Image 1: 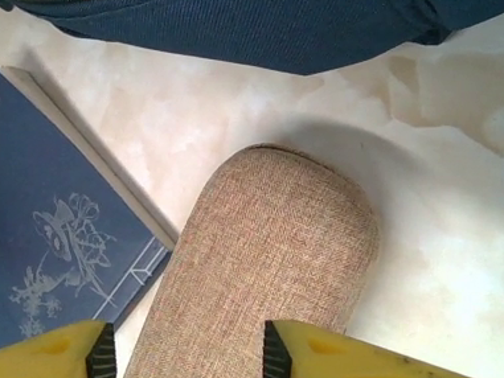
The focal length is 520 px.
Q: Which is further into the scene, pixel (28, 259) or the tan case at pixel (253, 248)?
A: pixel (28, 259)
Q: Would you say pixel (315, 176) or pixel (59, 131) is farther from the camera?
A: pixel (59, 131)
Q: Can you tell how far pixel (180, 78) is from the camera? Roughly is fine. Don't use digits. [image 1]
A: twenty-one centimetres
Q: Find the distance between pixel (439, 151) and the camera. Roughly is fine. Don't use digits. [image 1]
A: seventeen centimetres
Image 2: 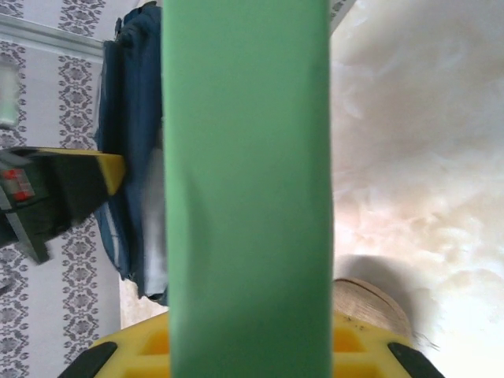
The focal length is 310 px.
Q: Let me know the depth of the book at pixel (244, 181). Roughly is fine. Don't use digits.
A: five centimetres
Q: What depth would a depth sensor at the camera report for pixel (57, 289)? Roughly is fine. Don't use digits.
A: sixty-seven centimetres
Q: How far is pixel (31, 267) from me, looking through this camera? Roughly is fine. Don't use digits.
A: sixty-five centimetres
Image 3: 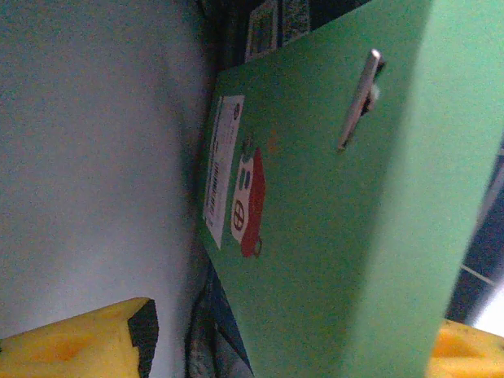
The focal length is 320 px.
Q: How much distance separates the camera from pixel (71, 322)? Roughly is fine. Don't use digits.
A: seven centimetres
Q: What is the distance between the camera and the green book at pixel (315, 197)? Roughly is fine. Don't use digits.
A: seven centimetres
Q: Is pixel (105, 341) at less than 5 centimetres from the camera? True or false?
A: false
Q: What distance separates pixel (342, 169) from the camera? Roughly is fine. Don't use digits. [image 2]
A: twenty-two centimetres
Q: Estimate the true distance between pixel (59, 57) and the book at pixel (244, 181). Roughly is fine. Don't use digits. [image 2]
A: eighty-six centimetres
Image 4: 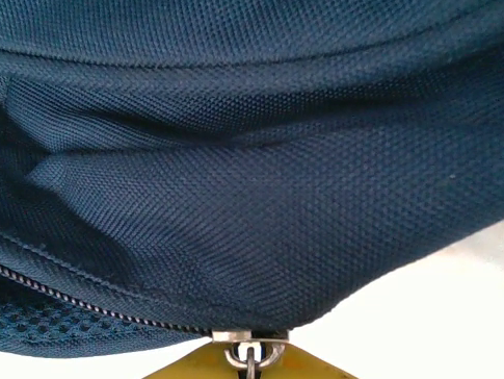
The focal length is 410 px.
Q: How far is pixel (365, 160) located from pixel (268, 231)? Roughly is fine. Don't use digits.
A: two centimetres
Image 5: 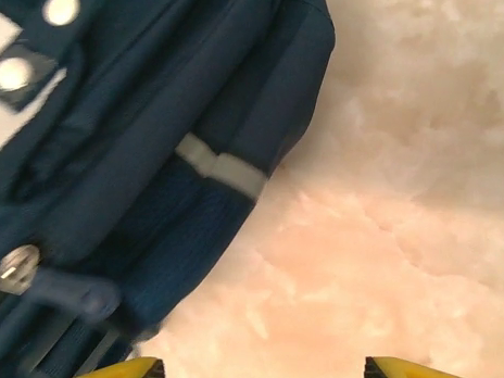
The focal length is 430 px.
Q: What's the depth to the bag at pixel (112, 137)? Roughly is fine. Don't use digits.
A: seventeen centimetres
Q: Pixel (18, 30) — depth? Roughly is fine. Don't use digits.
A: eighteen centimetres
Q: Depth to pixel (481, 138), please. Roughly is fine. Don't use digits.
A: twenty-three centimetres
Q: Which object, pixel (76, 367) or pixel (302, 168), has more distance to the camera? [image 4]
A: pixel (76, 367)
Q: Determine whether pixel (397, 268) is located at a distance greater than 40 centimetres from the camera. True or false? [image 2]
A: false
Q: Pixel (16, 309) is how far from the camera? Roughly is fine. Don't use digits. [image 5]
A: fifteen centimetres
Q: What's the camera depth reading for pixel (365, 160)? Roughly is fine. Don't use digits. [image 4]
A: eight centimetres
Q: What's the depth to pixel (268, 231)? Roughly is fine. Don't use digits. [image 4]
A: eight centimetres
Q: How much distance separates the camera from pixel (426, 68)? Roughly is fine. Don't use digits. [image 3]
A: five centimetres
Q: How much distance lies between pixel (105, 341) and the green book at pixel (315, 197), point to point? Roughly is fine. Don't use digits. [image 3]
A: five centimetres
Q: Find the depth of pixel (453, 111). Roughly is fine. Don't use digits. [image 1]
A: seventeen centimetres
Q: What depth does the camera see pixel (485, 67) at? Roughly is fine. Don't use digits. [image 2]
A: fifteen centimetres
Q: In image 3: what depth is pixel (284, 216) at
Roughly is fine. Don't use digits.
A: eight centimetres
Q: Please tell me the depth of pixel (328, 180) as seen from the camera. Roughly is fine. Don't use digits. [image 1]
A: seventeen centimetres
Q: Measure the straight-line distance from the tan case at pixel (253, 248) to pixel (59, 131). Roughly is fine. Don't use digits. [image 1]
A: eleven centimetres
